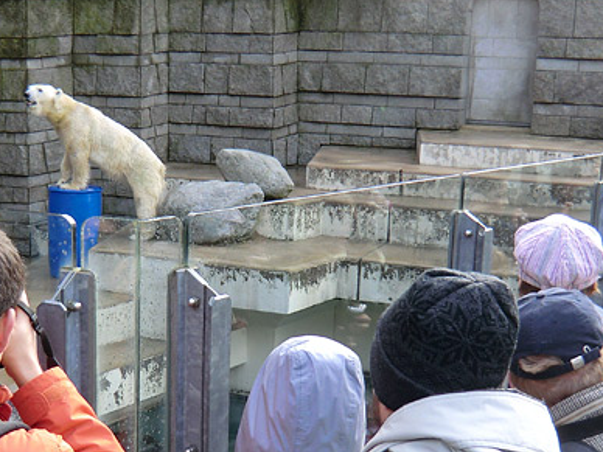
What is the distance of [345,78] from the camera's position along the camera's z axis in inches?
419

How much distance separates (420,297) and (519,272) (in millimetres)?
1773

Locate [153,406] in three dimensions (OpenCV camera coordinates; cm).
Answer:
(-44, 53, 340)

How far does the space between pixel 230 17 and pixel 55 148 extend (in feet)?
6.50

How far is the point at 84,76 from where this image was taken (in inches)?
401

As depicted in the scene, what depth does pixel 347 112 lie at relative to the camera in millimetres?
10728

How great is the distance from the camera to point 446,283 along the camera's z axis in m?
1.88

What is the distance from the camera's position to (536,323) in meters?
2.29

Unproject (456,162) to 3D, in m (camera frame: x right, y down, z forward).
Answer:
(1.33, -0.55, 10.05)

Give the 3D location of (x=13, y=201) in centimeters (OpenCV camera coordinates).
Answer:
(-244, -21, 967)

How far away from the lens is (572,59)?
10.1 meters

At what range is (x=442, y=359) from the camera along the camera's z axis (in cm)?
181

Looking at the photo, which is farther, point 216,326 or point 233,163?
point 233,163

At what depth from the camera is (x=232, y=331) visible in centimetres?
346

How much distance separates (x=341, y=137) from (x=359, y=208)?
638 centimetres

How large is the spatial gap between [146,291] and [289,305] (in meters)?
0.53

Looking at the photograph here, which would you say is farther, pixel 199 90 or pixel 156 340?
pixel 199 90

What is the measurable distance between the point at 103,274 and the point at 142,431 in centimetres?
52

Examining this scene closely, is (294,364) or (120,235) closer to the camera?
(294,364)

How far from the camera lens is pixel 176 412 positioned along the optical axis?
3425 millimetres

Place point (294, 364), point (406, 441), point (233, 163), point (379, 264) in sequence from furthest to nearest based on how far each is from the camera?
point (233, 163) → point (379, 264) → point (294, 364) → point (406, 441)

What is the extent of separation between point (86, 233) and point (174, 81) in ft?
25.0

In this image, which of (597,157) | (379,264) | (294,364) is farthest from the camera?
(597,157)
